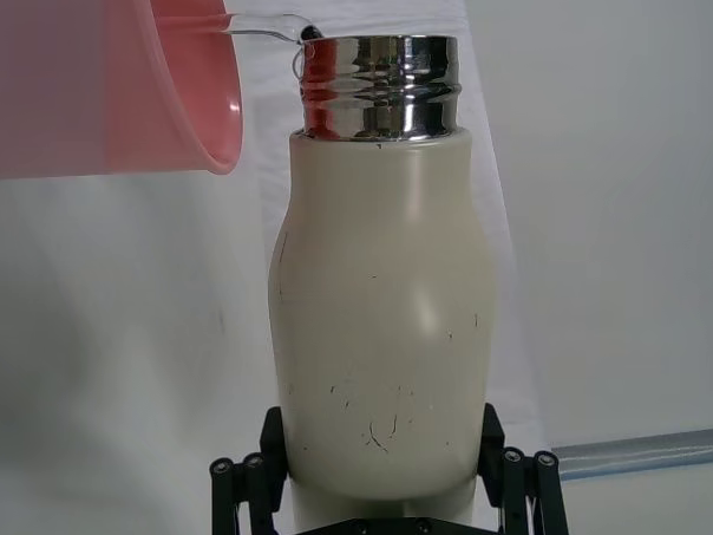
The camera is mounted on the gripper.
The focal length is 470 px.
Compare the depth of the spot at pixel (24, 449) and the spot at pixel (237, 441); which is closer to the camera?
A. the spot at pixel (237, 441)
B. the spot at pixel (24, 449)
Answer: B
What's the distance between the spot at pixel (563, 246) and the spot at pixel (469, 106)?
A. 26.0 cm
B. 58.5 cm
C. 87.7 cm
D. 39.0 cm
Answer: A
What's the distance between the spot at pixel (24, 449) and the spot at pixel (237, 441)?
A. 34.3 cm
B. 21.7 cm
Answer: B
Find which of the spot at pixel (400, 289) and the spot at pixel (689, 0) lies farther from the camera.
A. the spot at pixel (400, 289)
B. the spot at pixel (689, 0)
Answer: B
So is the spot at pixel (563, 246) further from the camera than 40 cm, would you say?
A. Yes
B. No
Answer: A
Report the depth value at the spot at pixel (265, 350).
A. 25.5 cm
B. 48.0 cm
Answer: B
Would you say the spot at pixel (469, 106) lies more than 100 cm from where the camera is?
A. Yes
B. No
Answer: B
